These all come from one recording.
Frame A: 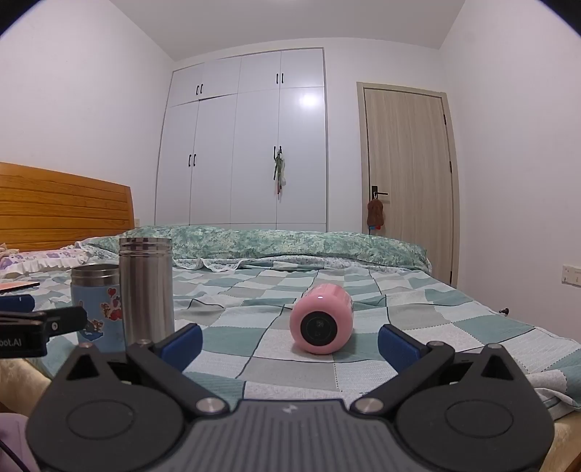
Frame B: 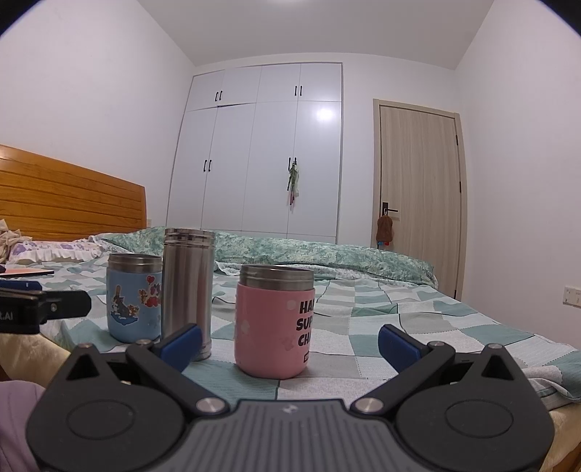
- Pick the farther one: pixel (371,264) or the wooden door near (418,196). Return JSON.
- {"result": "wooden door near (418,196)"}
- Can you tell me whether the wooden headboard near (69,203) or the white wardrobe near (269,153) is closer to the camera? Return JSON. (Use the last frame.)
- {"result": "wooden headboard"}
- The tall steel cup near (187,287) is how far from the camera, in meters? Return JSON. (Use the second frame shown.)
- {"result_m": 0.3}
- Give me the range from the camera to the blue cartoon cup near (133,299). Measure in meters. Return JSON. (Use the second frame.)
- {"result_m": 0.3}
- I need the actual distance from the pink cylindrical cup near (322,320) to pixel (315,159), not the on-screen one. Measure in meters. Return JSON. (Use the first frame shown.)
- {"result_m": 2.2}
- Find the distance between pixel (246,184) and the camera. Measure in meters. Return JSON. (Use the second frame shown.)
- {"result_m": 2.4}
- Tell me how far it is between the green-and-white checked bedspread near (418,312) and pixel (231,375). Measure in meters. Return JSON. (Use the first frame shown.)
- {"result_m": 0.3}
